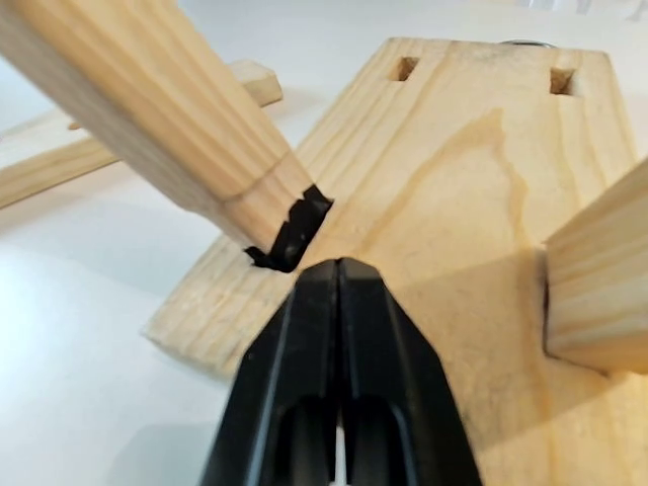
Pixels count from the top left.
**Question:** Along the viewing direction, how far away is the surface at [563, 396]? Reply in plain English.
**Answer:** The surface at [563, 396] is at a depth of 0.076 m.

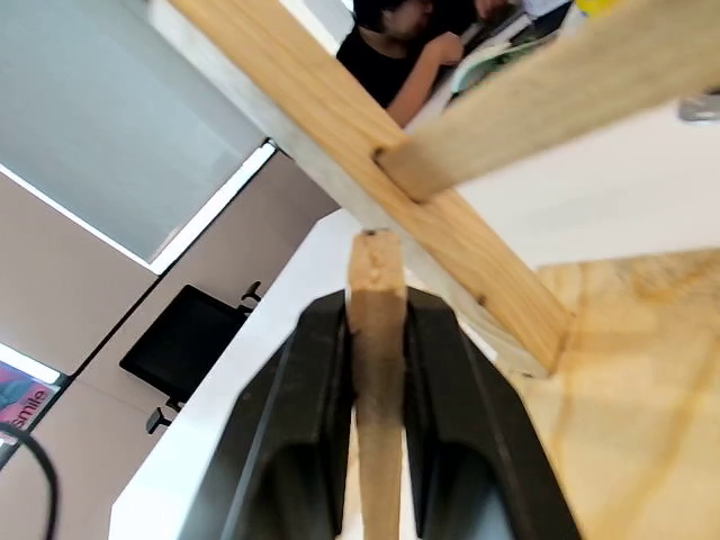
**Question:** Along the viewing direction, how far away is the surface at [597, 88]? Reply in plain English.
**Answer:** The surface at [597, 88] is at a depth of 0.078 m.

